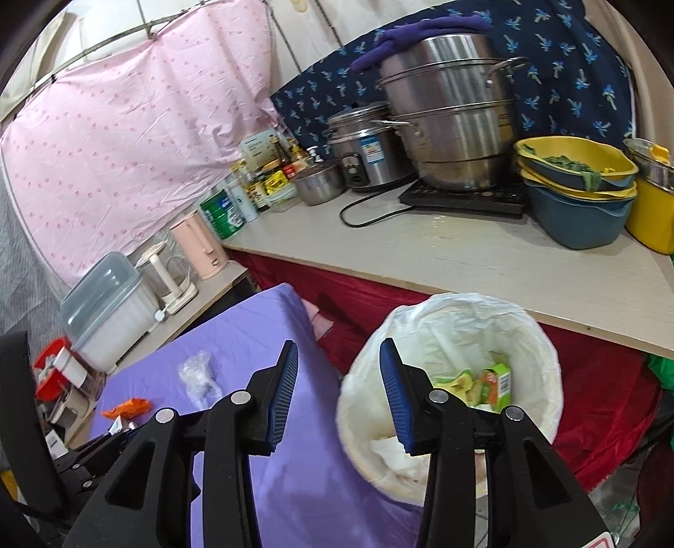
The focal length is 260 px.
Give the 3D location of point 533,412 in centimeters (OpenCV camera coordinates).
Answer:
(22.6, 15.0, 21.3)

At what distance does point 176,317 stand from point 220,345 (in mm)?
391

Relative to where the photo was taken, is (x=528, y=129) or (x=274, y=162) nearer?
(x=528, y=129)

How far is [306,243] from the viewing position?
25.20 inches

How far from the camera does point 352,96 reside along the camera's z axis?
0.800 metres

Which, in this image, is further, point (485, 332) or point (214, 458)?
point (485, 332)

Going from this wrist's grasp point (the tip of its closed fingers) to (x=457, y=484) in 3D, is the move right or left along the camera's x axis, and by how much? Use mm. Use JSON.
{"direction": "right", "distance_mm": 27}

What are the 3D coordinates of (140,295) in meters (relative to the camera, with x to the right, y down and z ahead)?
(-0.666, 0.040, 0.690)

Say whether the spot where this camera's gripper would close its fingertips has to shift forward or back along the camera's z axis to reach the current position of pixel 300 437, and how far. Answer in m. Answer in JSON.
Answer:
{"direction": "forward", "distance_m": 0.157}

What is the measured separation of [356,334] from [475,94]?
2.513 ft

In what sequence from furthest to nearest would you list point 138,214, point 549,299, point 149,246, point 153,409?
1. point 149,246
2. point 138,214
3. point 153,409
4. point 549,299

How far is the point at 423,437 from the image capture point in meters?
0.064

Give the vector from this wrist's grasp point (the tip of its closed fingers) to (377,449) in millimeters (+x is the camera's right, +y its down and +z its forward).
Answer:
(45, 163, 136)

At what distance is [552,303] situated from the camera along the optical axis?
0.806 ft

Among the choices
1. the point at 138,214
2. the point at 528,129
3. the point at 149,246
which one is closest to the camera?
the point at 528,129

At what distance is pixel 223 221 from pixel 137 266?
1.303 ft

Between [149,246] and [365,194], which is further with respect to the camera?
[149,246]

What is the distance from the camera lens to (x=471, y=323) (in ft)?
1.037

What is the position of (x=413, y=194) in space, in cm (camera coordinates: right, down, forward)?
(16.4, -19.5, 53.3)

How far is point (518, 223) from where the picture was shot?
0.389 m

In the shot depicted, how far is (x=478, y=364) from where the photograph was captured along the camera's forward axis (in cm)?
34.4

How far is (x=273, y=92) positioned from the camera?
1039 millimetres

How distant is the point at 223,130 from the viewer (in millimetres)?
963

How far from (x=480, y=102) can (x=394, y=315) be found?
387mm

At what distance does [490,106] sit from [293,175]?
0.932 meters

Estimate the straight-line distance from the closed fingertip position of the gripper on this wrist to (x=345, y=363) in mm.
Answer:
895

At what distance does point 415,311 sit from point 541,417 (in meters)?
0.205
